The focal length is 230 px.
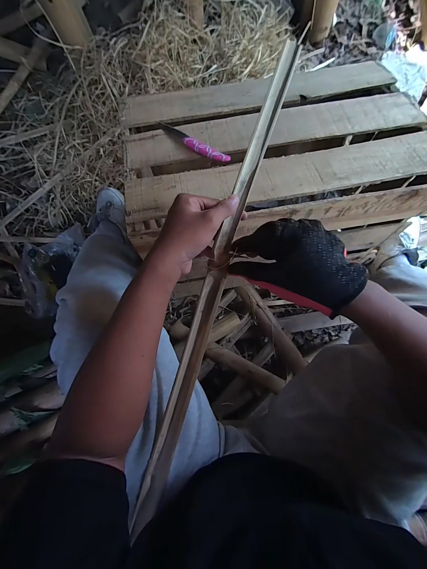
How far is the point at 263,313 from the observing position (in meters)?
0.678

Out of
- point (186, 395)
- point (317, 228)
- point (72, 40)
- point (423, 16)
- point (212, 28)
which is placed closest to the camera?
point (317, 228)

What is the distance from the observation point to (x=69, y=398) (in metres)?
0.269

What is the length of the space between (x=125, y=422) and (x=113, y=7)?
1.640 m

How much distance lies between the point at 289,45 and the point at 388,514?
63.6cm

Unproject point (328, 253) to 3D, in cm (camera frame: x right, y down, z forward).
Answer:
(12.5, -3.4, 25.3)

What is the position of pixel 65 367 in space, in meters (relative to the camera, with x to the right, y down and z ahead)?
(-0.203, 0.114, 0.318)

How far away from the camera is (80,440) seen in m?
0.257

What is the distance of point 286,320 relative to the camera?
0.712 meters

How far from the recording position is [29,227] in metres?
0.823

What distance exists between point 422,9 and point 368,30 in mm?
194

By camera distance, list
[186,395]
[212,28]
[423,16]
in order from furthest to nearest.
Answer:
[423,16] → [212,28] → [186,395]

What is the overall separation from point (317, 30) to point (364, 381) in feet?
4.447

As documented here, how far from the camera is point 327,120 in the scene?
1.497 feet

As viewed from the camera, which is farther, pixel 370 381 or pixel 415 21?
pixel 415 21

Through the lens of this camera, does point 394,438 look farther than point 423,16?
No

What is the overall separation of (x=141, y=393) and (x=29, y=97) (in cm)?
132.6

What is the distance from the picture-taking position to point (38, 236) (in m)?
0.804

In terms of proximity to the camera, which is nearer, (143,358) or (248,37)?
(143,358)

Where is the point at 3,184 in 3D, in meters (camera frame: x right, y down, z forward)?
(-0.783, -0.372, 0.866)

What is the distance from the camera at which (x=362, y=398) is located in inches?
13.59

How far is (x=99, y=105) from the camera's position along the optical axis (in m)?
0.831

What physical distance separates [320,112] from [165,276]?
47.5 cm
